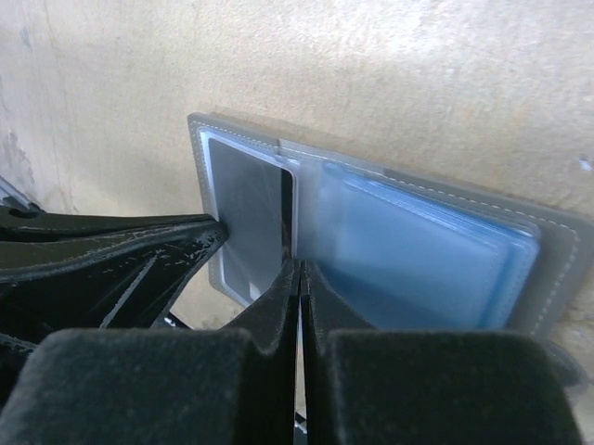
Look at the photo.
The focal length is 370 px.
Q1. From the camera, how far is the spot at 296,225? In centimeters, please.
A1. 15.2 centimeters.

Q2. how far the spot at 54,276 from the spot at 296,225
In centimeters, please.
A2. 9.2 centimeters.

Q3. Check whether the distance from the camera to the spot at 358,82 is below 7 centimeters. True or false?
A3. False.

